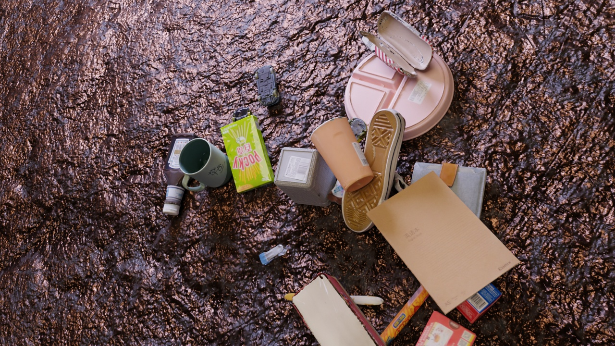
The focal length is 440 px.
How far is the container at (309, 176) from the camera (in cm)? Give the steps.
Endpoints: (274, 178), (336, 178)
Real size ~ 12.3 cm
Size in the image = 336 - 274 = 62 px
Distance = focal length * real size / size in the image = 440 * 12.3 / 62 = 87.3 cm
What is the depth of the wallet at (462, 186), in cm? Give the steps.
Endpoints: (411, 182), (484, 192)
Real size ~ 13.6 cm
Size in the image = sqrt((484 - 411)**2 + (192 - 182)**2) = 74 px
Distance = focal length * real size / size in the image = 440 * 13.6 / 74 = 80.9 cm
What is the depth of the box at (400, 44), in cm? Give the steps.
Endpoints: (360, 31), (415, 77)
Real size ~ 14.6 cm
Size in the image = sqrt((415 - 360)**2 + (77 - 31)**2) = 72 px
Distance = focal length * real size / size in the image = 440 * 14.6 / 72 = 89.2 cm
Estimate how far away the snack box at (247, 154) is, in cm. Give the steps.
Endpoints: (237, 120), (257, 187)
Real size ~ 15.6 cm
Size in the image = sqrt((257 - 237)**2 + (187 - 120)**2) = 70 px
Distance = focal length * real size / size in the image = 440 * 15.6 / 70 = 98.1 cm
